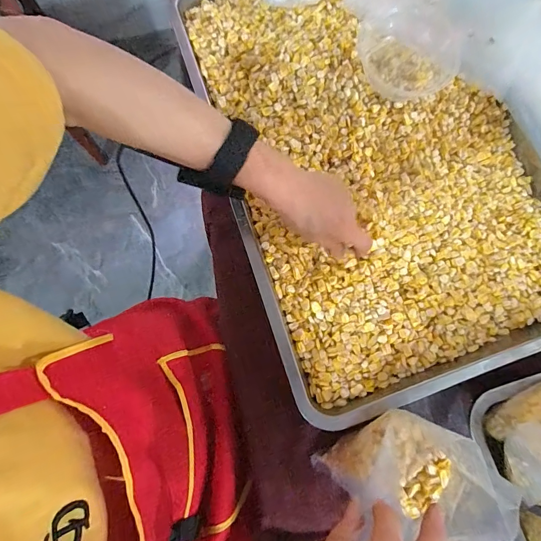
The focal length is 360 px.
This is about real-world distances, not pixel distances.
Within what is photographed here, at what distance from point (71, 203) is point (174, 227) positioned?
14.32 inches

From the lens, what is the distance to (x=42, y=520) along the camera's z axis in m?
0.209

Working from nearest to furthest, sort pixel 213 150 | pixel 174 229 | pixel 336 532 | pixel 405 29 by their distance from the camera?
1. pixel 336 532
2. pixel 213 150
3. pixel 405 29
4. pixel 174 229

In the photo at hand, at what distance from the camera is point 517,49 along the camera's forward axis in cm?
44.5

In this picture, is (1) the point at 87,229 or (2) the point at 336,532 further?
(1) the point at 87,229

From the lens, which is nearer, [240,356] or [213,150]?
[213,150]

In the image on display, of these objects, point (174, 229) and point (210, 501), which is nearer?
point (210, 501)

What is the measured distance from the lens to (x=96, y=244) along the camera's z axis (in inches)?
45.33

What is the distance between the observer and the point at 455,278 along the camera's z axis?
405 millimetres

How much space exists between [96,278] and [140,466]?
0.941 meters

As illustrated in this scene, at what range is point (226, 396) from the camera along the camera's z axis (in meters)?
0.466

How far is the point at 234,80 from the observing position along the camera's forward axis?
1.519ft

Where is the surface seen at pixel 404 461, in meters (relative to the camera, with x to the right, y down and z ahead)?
(0.115, 0.163, 0.302)

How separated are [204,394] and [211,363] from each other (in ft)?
0.124

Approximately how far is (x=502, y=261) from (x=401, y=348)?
0.165 metres

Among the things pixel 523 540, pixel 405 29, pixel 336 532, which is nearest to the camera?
pixel 336 532

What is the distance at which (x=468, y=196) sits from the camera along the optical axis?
0.434m

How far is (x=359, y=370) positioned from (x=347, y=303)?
7.5 centimetres

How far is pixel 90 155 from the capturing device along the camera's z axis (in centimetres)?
118.8

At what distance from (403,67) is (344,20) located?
0.097 metres

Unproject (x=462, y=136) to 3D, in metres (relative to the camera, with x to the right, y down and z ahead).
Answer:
(0.251, -0.175, 0.446)

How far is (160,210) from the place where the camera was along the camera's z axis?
118.0cm

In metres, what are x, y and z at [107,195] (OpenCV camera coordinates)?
(-0.523, -0.245, 1.190)
